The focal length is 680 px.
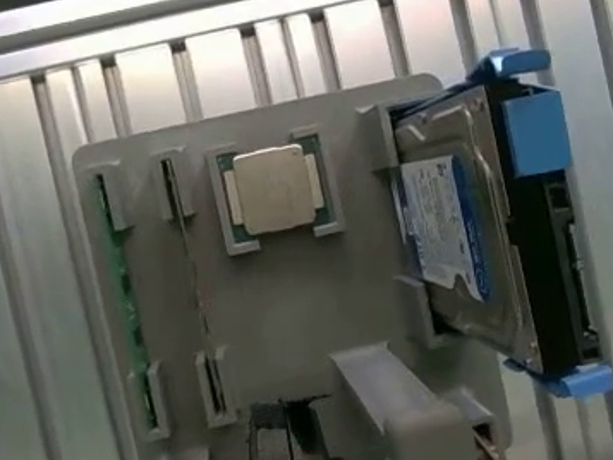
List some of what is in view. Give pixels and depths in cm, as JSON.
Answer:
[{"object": "blue-framed hard drive", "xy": [478, 236], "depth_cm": 26.1}, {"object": "tray", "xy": [366, 133], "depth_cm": 37.1}, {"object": "ram", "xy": [122, 301], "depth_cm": 34.6}, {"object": "square silver processor", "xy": [275, 189], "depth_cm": 35.7}]

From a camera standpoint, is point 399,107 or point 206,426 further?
point 206,426

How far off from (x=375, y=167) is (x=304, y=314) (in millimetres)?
90

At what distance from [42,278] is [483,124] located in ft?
0.831

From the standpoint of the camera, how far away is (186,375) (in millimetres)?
368

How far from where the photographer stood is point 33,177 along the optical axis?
0.364m

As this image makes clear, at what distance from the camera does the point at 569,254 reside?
9.33 inches

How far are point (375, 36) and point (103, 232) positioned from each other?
0.185 metres

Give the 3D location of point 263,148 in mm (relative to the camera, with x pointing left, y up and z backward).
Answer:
(24, 45, -369)

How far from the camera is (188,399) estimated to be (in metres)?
0.369

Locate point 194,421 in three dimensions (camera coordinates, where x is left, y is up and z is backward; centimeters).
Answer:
(6.1, -10.5, -36.9)

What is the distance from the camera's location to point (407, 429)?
0.802 feet

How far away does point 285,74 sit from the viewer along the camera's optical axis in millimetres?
377

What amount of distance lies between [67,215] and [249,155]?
0.108 metres

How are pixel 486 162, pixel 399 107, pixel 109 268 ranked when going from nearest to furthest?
pixel 486 162 → pixel 399 107 → pixel 109 268

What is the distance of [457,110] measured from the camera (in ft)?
0.824

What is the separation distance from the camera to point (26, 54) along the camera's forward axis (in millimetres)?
361
